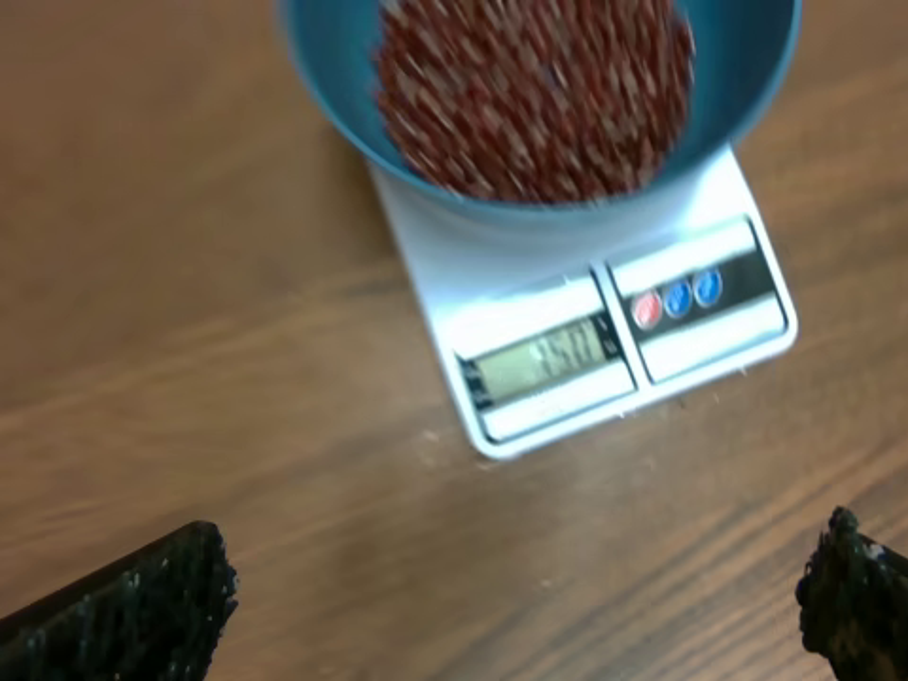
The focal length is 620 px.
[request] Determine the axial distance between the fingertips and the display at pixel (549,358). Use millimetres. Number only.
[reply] 161
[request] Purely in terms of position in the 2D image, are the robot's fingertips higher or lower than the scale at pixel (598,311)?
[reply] lower
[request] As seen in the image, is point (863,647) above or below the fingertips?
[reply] below
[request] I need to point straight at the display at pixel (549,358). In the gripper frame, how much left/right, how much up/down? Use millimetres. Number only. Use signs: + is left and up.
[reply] [-7, -49]
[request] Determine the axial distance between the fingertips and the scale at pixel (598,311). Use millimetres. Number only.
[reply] 172
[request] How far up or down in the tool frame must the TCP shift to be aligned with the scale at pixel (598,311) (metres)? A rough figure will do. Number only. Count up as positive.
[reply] -0.03
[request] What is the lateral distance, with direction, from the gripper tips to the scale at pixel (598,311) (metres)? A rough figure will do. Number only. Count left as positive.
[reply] -0.03
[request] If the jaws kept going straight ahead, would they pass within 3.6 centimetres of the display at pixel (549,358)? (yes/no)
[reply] no
